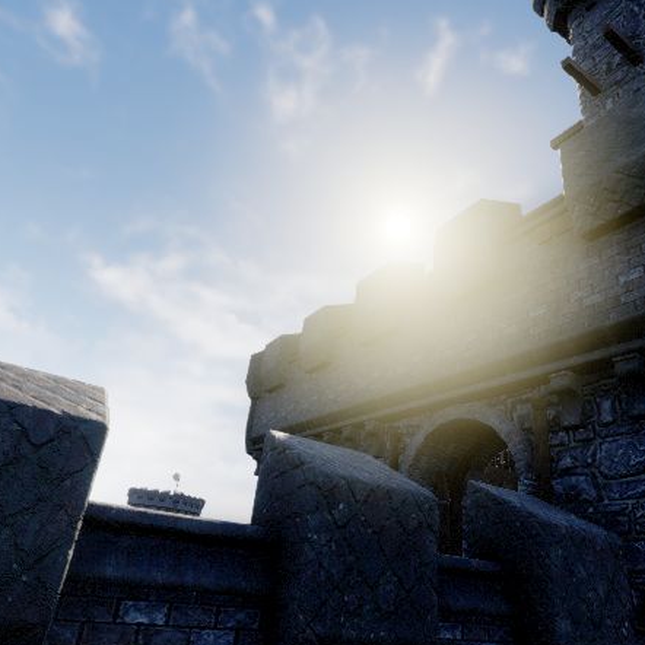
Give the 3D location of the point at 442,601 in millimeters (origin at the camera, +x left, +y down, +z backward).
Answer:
(-1188, 2764, -4517)

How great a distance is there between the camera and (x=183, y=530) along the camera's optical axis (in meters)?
3.61

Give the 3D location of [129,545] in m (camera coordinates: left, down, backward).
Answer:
(1.44, 1.67, -3.41)

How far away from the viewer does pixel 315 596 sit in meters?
3.44

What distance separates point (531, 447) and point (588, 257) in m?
3.20

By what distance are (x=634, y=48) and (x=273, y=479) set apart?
54.0ft

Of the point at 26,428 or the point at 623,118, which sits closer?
the point at 26,428

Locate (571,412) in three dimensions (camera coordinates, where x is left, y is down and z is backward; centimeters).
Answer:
(-385, 141, -722)

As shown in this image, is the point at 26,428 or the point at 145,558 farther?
the point at 145,558

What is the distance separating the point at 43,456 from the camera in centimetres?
285

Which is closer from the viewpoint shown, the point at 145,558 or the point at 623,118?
the point at 145,558

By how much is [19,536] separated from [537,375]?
7.30m

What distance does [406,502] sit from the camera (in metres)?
4.15

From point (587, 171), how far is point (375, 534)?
659 centimetres

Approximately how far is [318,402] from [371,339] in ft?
9.69

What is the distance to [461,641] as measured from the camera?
4574 millimetres

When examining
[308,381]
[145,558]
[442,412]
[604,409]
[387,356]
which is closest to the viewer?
[145,558]

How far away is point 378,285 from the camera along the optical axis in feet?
38.8

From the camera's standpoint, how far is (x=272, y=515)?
4.21 metres

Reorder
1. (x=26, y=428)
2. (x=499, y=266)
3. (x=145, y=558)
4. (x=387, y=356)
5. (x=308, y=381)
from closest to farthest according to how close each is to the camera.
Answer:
(x=26, y=428) < (x=145, y=558) < (x=499, y=266) < (x=387, y=356) < (x=308, y=381)

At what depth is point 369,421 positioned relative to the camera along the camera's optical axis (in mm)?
11347

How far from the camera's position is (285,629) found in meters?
3.43

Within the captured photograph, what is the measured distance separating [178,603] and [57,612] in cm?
81
